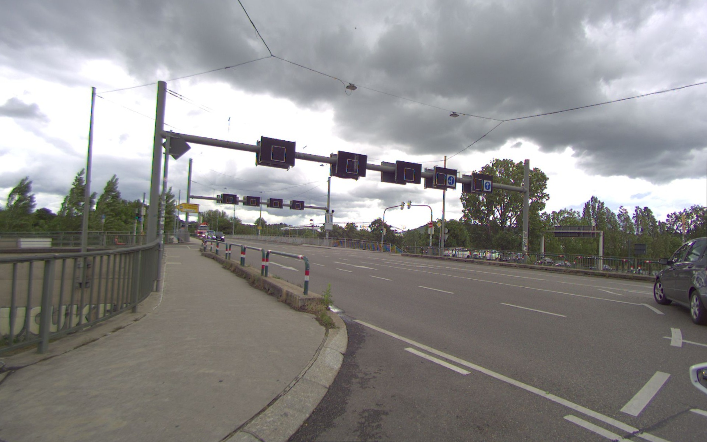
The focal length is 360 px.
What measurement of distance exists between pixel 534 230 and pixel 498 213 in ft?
24.6

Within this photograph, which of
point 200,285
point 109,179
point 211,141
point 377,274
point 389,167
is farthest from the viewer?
point 109,179

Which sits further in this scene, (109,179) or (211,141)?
(109,179)

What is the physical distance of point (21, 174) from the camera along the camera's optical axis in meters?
34.9

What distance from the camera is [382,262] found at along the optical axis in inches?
737

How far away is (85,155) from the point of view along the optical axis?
2706 centimetres

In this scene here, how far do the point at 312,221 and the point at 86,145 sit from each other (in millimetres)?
35379

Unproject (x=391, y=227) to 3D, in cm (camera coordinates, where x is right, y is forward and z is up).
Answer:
(572, 5909, -65)

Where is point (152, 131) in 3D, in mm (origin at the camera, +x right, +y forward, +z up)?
(-9114, 16256, 3958)

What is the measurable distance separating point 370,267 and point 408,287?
18.0 ft

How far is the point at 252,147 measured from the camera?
18333 millimetres

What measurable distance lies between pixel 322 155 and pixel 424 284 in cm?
1150

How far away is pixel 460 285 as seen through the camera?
1053 centimetres

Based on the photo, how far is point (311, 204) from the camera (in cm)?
5401

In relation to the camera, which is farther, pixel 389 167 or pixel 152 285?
pixel 389 167

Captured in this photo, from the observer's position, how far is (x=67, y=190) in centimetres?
4068

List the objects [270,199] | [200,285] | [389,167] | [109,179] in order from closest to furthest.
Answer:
[200,285] → [389,167] → [109,179] → [270,199]

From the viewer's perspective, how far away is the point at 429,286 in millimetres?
10118

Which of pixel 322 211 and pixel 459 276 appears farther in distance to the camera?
pixel 322 211

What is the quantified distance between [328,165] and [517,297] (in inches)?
561

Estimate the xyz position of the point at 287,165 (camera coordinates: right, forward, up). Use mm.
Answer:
(-3746, 19616, 3035)

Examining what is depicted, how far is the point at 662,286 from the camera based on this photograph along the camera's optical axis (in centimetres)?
863

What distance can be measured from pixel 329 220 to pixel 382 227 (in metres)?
8.69
